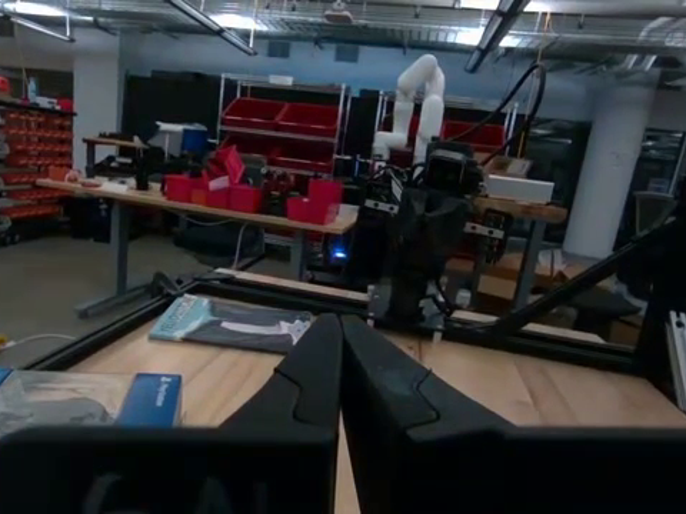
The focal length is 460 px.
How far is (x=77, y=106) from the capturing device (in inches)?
202.00

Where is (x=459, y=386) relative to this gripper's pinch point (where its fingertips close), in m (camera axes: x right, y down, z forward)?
(0.145, 0.144, 0.487)

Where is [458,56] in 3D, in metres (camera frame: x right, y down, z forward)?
(1.274, -2.250, 5.314)

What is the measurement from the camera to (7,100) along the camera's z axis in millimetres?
3914

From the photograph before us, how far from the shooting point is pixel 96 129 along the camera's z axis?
5177 millimetres

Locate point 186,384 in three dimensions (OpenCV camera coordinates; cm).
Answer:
(-17.4, 14.2, 49.7)

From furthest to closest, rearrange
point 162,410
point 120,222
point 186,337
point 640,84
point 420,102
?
point 640,84, point 120,222, point 420,102, point 186,337, point 162,410

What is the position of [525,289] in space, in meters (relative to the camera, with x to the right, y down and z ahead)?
(0.852, 0.152, 2.257)

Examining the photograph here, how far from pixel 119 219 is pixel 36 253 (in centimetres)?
128.9

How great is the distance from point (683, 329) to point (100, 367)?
0.764 m

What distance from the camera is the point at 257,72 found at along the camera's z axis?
5.346m

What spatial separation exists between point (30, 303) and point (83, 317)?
0.420 meters

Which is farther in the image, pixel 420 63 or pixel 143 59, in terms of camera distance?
pixel 143 59

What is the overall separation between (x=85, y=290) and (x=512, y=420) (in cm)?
337.5

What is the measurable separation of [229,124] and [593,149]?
3.974m

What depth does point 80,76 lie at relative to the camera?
509.0 centimetres

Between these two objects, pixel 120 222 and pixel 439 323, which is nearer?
pixel 439 323

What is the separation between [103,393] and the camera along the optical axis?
1.127ft

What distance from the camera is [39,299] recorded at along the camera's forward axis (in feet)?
9.610

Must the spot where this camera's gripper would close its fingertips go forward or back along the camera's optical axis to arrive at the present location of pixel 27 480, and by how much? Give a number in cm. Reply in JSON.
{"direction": "back", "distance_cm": 7.8}

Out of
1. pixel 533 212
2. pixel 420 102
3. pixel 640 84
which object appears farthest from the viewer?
pixel 640 84

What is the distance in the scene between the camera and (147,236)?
14.927 ft

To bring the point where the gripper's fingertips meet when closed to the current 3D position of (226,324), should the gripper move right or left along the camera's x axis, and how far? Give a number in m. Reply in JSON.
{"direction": "left", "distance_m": 0.172}

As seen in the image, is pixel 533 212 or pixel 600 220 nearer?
pixel 533 212

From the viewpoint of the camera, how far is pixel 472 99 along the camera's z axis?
5.328m

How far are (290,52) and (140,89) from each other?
1.835 m

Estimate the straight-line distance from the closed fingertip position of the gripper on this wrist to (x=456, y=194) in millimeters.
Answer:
513
